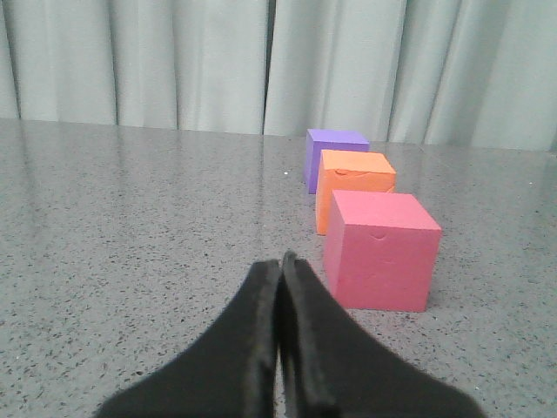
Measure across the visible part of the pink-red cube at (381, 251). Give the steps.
Actual size: about 8.1 cm
Endpoints: (378, 309), (385, 193)
Size in pixels = sqrt((385 - 378)^2 + (309 - 193)^2) = 116 px
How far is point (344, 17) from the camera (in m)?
0.650
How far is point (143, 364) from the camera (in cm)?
22.3
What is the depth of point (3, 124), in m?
0.645
